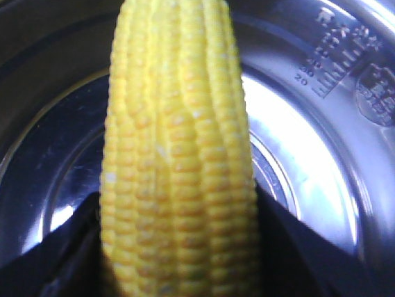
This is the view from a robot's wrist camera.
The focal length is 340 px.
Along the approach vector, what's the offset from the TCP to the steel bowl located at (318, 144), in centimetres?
5.9 cm
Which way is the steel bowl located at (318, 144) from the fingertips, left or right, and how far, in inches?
Right by 2.8 in
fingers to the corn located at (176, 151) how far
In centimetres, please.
4.0 cm
